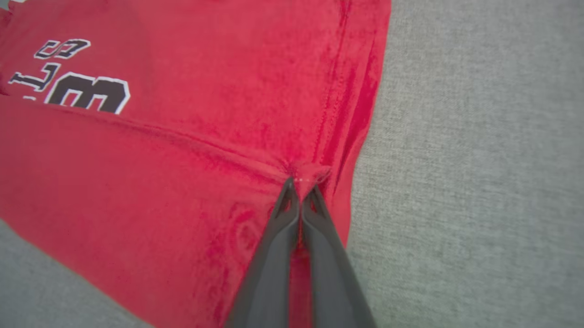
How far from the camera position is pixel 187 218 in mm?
111

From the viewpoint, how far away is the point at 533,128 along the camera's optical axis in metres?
0.098

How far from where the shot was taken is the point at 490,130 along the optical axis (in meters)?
0.101

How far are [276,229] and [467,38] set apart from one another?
14.8 cm

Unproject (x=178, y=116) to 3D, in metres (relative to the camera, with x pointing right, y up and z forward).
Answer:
(-0.066, 0.028, 0.131)

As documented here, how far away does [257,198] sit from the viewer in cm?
10.5

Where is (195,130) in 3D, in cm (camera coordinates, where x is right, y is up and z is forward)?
(-5.3, 1.8, 12.6)

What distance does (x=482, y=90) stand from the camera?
0.109m

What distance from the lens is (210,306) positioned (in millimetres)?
98

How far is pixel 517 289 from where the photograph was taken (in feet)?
0.263

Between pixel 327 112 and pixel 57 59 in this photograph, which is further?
pixel 57 59

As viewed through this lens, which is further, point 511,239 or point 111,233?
point 111,233

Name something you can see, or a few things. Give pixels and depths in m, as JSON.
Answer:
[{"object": "garment", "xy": [182, 113], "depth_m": 0.132}]

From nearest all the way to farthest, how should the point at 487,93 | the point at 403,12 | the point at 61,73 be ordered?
the point at 487,93
the point at 403,12
the point at 61,73

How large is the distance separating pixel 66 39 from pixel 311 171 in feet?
0.847

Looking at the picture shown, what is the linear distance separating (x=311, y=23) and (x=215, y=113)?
3.26 inches

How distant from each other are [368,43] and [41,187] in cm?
21.9

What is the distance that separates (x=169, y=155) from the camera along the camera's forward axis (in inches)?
4.88
